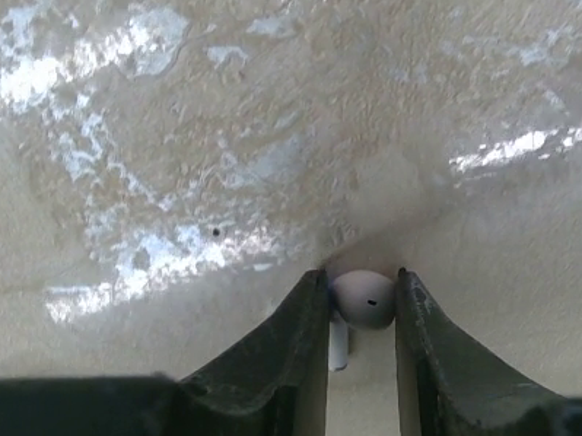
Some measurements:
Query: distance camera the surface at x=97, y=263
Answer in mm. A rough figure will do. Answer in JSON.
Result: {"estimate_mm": 158}
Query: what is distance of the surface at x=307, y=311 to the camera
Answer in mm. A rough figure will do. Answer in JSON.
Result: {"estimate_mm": 111}
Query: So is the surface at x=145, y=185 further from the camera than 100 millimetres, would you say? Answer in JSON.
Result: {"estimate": true}
